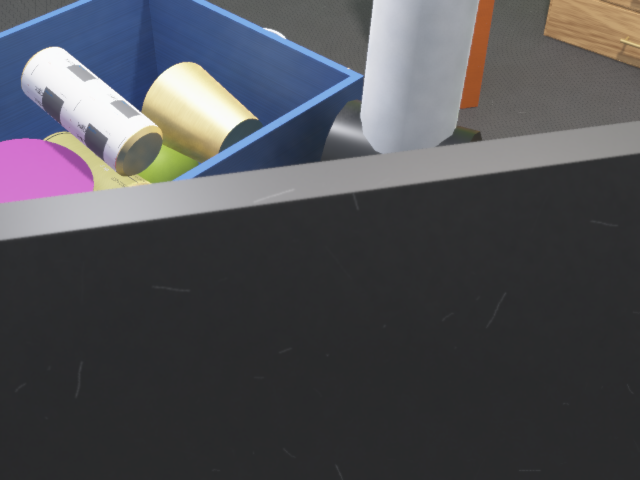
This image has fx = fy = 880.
Which of the surface at (x=124, y=311) and the can at (x=92, y=111) is at the front, depth-wise? Use a full sentence.
Looking at the surface at (x=124, y=311) and the can at (x=92, y=111), the camera sits closer to the surface at (x=124, y=311).

Is the cup at (x=196, y=113) further back in the scene than the surface at (x=118, y=34)? Answer yes or no.
no

Kindly provide the distance between the can at (x=92, y=111) and the cup at (x=196, y=113). Use a full sentence.
The estimated distance from the cup at (x=196, y=113) to the can at (x=92, y=111) is 3.7 inches.

If I'm looking through this camera, how far away is the surface at (x=519, y=38)? Use a full sentence.
Relative to the camera, the surface at (x=519, y=38) sits at a depth of 107.3 inches.

Which is the closer of the two, the surface at (x=404, y=29) or the surface at (x=364, y=12)? Use a full sentence.
Of the surface at (x=404, y=29) and the surface at (x=364, y=12), the one in front from the camera's view is the surface at (x=404, y=29).

Find the depth of the surface at (x=5, y=25). Use a full sentence.
Relative to the camera, the surface at (x=5, y=25) sits at a depth of 107.9 inches.

Tell me how far into the scene the surface at (x=233, y=6) sits, measured from the camera. Tell me briefly.
The scene depth at the surface at (x=233, y=6) is 112.4 inches.

